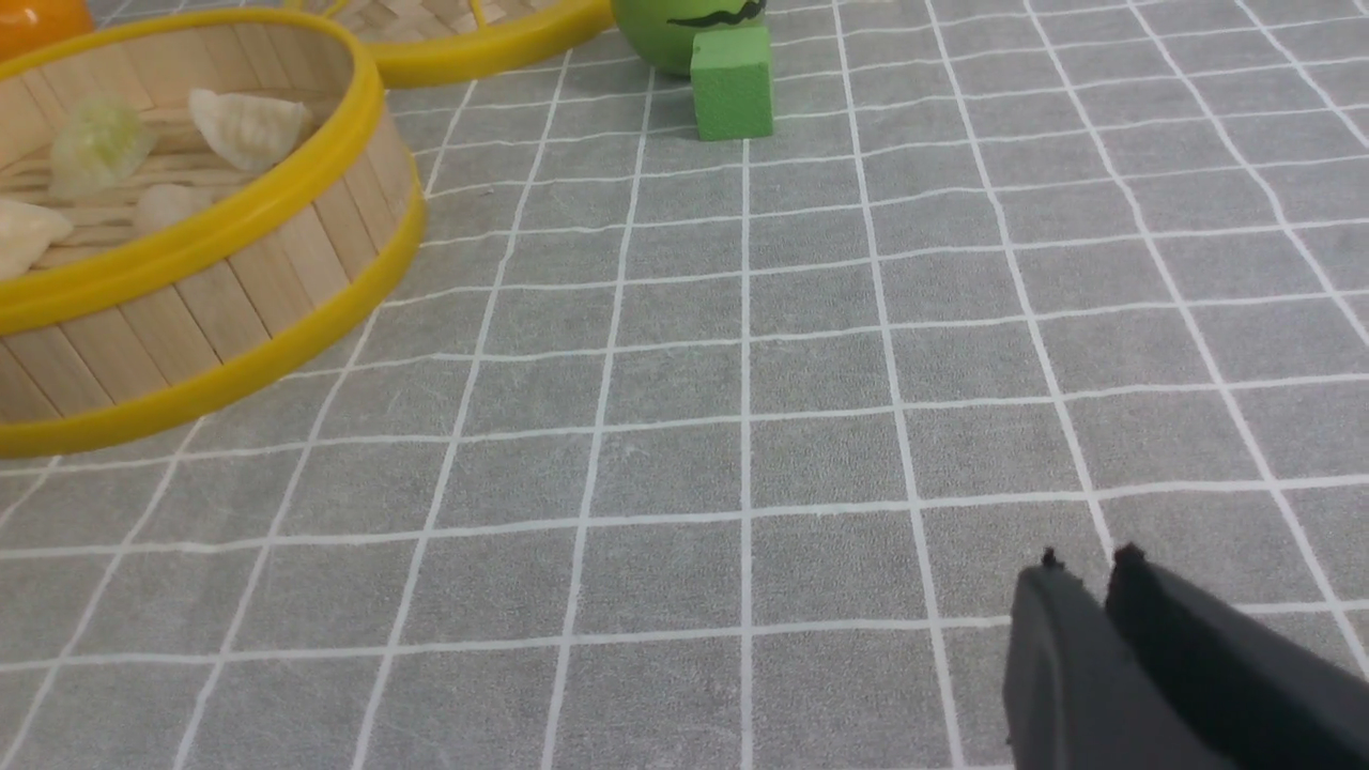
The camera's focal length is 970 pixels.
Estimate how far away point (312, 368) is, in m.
0.361
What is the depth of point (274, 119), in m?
0.407
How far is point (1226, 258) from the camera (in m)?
0.341
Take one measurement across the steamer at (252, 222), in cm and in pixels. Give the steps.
Actual size ≈ 14.1 cm
Edges: (71, 237), (424, 208)
Apparent size = √((424 − 71)² + (237 − 208)²) = 354 px
